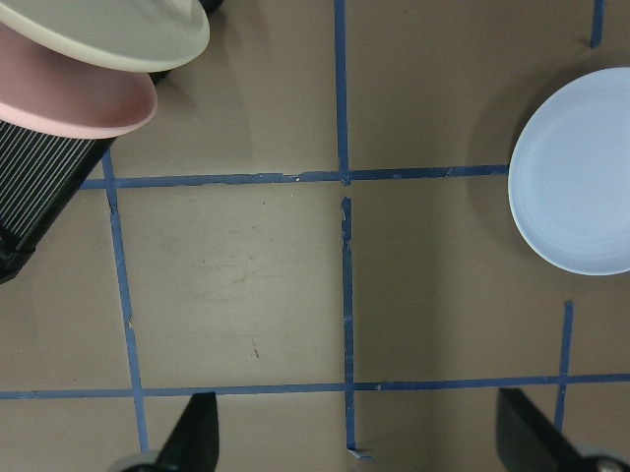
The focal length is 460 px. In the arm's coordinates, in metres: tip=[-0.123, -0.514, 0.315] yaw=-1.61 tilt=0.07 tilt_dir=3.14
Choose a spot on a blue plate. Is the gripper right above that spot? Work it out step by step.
Blue plate: pixel (581, 188)
Where the gripper would land: (330, 237)
Error right in the image ≈ 0.255 m
Error up in the image ≈ 0.047 m
Image right, in the arm's axes = (cos(yaw), sin(yaw)) = (cos(-1.61), sin(-1.61)) = (-0.039, -0.999)
Image up, in the arm's axes = (-sin(yaw), cos(yaw)) = (0.999, -0.039)
Move = error right × image right + error up × image up = 0.255 × (-0.039, -0.999) + 0.047 × (0.999, -0.039) = (0.037, -0.257) m
Target = tip + move = (-0.123, -0.514) + (0.037, -0.257) = (-0.086, -0.771) m
Length of the move = √(0.037² + (-0.257)²) = 0.260 m
Lined up (within 0.02 m)? 0.260 ≥ 0.02, so no
